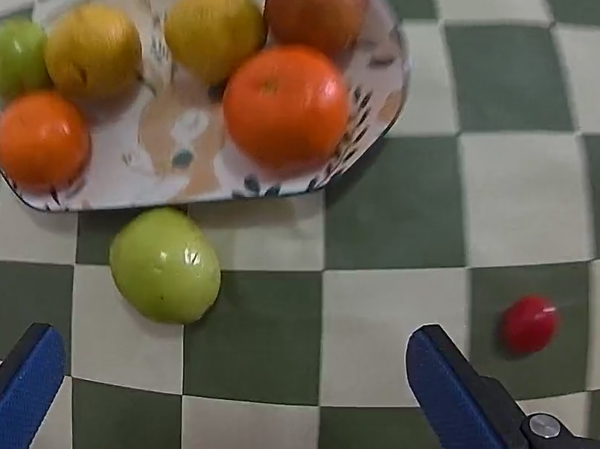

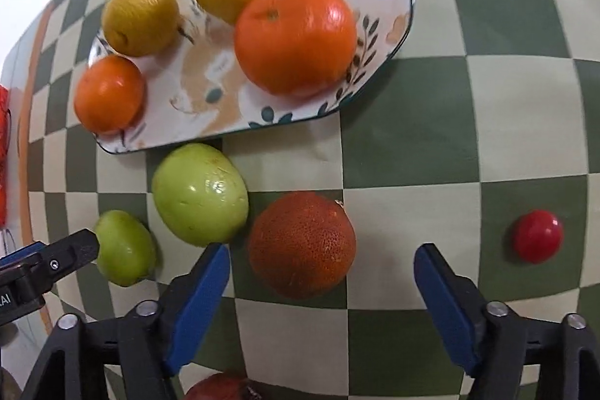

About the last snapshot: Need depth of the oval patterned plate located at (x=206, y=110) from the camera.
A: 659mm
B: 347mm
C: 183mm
C

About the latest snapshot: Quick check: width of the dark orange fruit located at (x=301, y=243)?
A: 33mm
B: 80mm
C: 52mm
C

